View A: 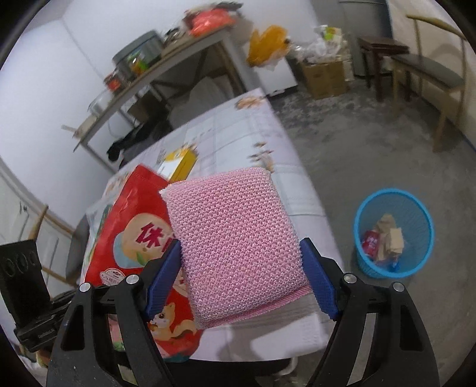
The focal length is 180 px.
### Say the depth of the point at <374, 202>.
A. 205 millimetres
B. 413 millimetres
B

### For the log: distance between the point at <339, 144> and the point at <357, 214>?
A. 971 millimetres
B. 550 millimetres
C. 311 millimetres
B

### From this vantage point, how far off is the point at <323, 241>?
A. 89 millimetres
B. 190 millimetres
B

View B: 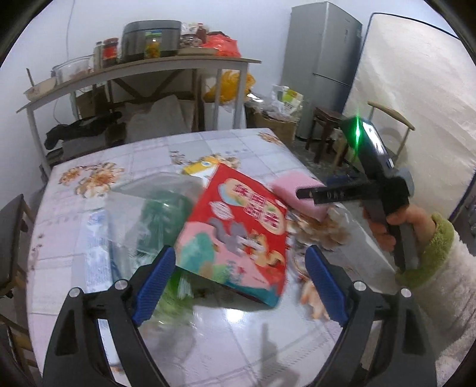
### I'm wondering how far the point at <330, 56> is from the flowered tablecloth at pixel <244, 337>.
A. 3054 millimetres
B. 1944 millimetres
B

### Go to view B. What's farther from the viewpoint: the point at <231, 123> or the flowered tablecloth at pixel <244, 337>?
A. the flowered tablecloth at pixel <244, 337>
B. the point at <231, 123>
B

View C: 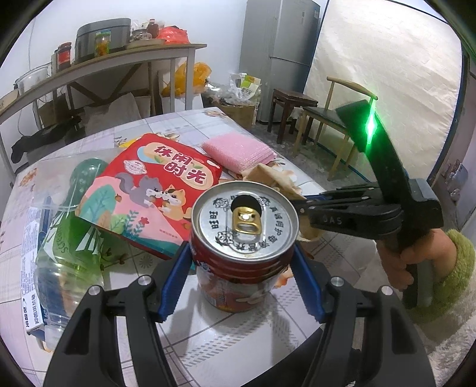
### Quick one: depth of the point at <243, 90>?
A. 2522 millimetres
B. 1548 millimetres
B

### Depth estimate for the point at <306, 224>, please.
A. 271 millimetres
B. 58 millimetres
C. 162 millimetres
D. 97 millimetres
C

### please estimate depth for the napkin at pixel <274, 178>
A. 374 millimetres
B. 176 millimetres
B

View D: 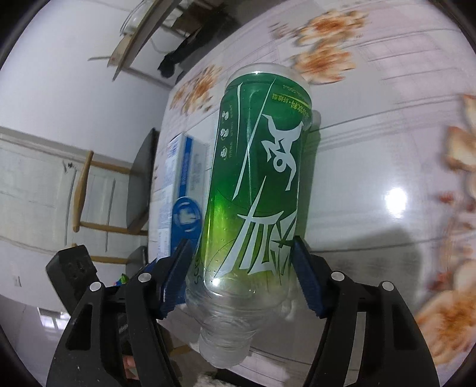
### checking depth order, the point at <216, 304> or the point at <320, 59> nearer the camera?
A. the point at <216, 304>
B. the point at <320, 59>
A

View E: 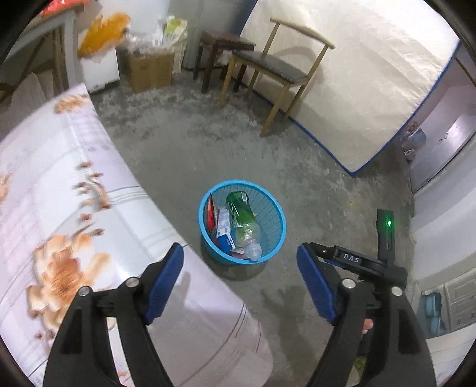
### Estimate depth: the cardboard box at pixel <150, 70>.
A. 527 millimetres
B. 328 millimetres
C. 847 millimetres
C

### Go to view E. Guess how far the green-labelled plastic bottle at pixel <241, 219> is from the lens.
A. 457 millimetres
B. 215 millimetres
A

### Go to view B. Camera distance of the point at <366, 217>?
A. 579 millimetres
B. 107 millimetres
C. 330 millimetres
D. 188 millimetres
D

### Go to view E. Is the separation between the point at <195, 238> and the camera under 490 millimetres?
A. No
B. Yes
A

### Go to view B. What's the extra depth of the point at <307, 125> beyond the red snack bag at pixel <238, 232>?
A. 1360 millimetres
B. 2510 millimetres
A

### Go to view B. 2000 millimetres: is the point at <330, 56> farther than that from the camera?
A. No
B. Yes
A

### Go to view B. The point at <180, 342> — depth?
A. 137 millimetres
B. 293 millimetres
A

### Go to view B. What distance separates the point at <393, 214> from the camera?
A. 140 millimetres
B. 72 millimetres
A

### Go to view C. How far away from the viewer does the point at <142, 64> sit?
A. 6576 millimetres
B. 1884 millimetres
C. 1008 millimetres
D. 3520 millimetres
C

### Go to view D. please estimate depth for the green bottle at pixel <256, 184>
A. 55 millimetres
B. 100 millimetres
B

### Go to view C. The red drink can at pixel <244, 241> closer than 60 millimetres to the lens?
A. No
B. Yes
A

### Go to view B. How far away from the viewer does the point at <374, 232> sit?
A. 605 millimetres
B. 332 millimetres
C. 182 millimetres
C

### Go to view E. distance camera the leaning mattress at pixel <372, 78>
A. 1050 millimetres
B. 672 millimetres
B

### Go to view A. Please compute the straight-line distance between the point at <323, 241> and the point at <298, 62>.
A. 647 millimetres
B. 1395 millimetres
B

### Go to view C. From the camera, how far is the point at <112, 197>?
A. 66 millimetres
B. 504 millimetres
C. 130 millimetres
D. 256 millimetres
C

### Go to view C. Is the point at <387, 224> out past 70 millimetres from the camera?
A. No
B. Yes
B

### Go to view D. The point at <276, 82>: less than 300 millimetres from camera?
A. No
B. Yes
B

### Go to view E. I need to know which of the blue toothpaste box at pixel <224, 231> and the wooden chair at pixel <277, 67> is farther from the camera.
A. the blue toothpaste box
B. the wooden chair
B

